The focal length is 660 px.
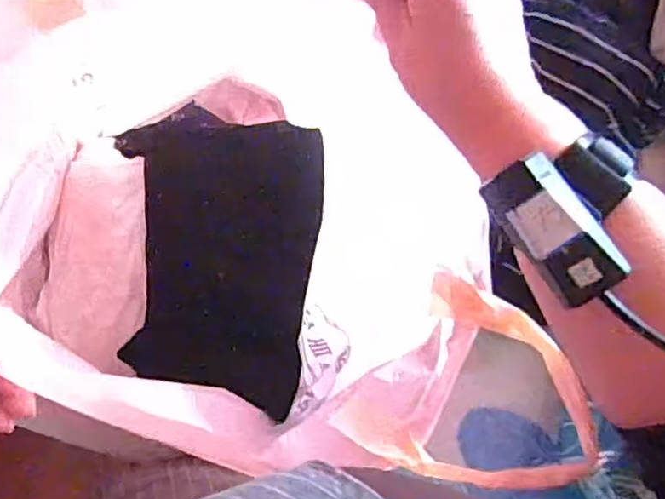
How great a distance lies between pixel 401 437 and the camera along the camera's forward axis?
1.433 feet

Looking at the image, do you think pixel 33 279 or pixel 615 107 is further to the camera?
pixel 615 107

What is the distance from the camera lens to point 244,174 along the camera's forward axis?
61.6 centimetres

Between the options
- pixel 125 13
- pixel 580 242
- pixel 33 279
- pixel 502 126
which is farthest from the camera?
pixel 125 13

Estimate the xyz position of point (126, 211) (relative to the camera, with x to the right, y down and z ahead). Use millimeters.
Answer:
(-192, -35, 594)

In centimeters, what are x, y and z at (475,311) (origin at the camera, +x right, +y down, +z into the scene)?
(9.1, 4.0, 44.3)

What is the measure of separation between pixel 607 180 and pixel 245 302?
369 mm

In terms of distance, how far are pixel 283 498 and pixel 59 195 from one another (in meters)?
0.457

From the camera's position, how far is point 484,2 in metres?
0.847

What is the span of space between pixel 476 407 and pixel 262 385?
0.968 feet

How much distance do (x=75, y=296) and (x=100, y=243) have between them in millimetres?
66

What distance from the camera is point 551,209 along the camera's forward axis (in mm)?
299

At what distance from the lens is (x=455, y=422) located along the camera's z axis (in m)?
0.792

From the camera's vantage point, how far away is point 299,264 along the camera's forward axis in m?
0.608

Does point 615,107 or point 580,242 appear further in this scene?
point 615,107

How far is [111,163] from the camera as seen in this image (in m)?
0.591

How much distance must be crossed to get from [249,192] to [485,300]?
0.871ft

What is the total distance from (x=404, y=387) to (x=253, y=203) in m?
0.245

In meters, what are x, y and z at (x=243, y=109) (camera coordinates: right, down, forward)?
(-0.104, -0.161, 0.744)

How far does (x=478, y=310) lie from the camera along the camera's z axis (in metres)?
0.442

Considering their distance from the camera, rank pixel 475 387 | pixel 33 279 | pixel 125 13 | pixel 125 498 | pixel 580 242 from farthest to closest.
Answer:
pixel 475 387 → pixel 125 13 → pixel 33 279 → pixel 125 498 → pixel 580 242

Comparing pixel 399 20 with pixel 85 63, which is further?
pixel 85 63

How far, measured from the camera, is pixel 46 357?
347 millimetres
